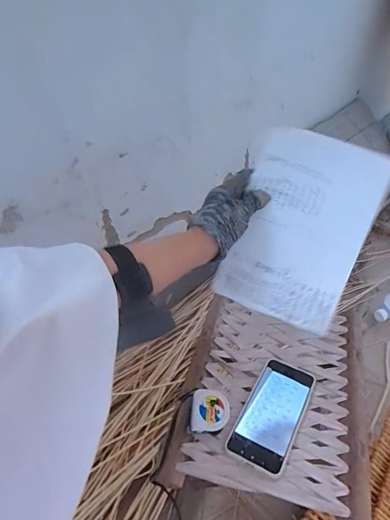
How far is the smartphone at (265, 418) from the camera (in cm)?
54.5
